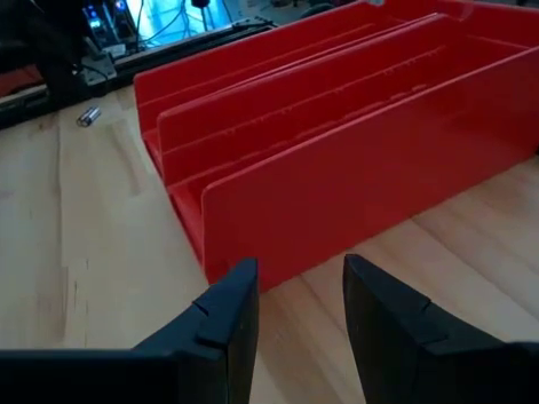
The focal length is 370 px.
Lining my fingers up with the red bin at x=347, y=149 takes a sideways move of 3.8 centimeters right.
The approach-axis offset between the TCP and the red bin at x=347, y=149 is 10.4 centimeters.
